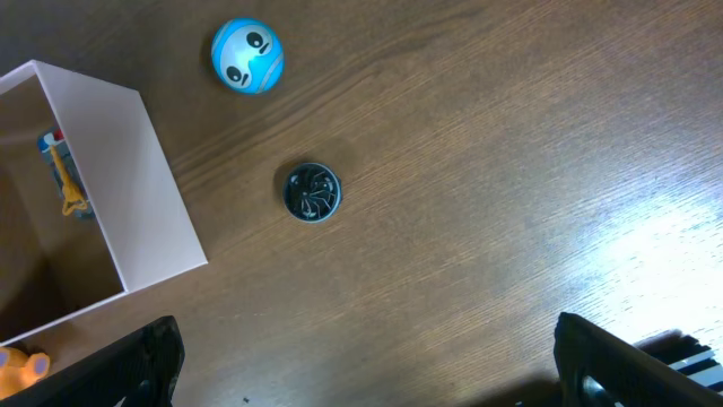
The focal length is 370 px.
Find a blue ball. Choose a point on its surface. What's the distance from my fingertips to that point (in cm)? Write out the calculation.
Where the fingertips would meet: pixel (357, 337), depth ~ 9.5 cm
Blue ball: pixel (246, 52), depth ~ 28.8 cm
Ahead = object depth - fingertip depth = 28.8 - 9.5 = 19.3 cm
Right of the fingertips ~ -8.8 cm
Down from the fingertips ~ -15.3 cm
Total distance = sqrt(ahead**2 + right**2 + down**2) = sqrt(19.3**2 + (-8.8)**2 + (-15.3)**2) = 26.2 cm
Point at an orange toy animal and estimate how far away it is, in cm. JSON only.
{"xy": [24, 369], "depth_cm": 39.3}
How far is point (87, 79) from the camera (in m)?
0.314
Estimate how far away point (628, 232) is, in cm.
30.2
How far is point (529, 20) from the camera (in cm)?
30.4
